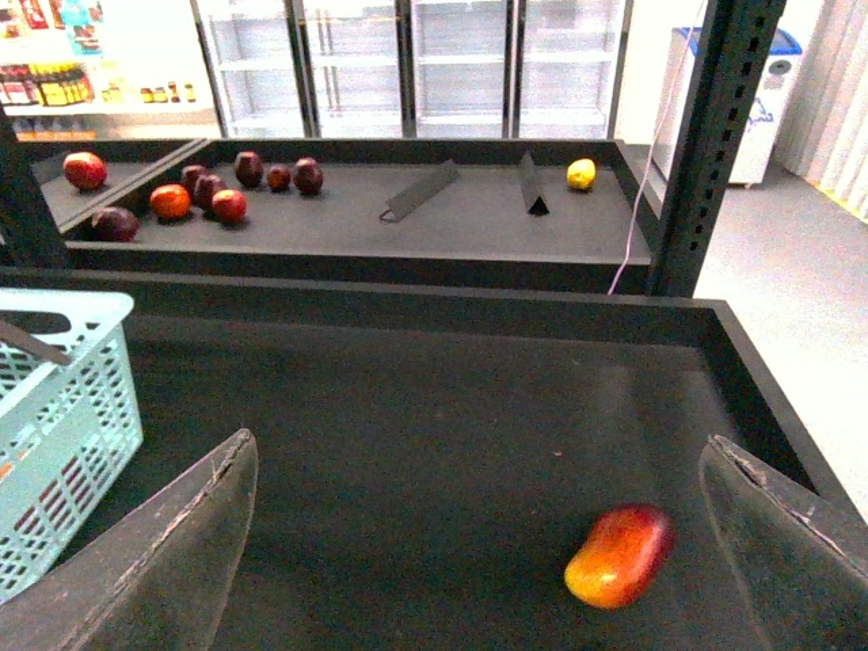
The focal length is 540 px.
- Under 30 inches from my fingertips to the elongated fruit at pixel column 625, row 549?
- Yes
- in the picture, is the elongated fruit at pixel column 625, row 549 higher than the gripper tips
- No
